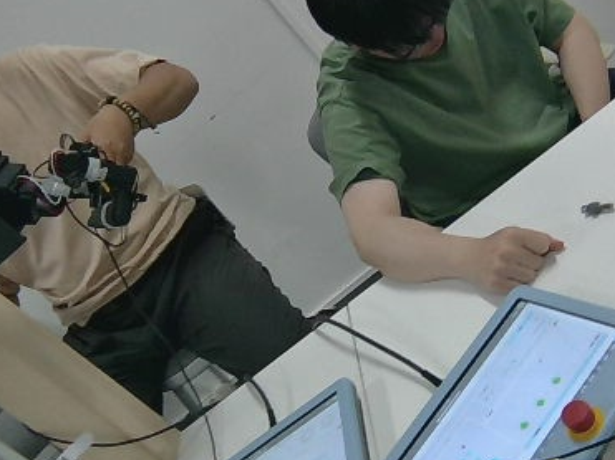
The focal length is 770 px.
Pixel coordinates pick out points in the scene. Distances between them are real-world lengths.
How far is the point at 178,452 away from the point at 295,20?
136.2 cm

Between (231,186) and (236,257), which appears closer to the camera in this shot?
(236,257)

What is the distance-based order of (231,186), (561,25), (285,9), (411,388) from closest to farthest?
(411,388) → (561,25) → (285,9) → (231,186)

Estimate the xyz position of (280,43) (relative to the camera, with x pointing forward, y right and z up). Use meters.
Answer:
(2.225, -0.075, 0.536)

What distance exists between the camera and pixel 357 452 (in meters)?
0.889

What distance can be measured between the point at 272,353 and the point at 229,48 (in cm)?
111.2

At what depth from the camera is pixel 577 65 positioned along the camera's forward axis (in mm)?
1341

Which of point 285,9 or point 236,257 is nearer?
point 236,257

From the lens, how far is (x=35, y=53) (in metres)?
1.501

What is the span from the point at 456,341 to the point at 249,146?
58.88 inches

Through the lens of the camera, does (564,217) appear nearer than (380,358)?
Yes

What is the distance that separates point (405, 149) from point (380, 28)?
0.246 metres

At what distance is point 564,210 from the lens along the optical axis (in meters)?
0.985

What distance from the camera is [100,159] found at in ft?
3.817

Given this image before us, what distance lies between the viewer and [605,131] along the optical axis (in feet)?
3.427

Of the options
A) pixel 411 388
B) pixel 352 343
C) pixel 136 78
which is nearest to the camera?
pixel 411 388

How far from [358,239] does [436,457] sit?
0.419m

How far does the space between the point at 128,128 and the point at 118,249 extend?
275 millimetres

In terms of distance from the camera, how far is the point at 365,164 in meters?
1.179

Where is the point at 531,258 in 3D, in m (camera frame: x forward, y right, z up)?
(0.927, 0.274, -0.035)

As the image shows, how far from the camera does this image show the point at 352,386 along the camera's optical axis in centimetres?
99.9

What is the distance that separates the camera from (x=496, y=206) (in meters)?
1.109

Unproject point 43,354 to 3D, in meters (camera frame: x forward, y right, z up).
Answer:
(1.159, -0.394, -0.188)
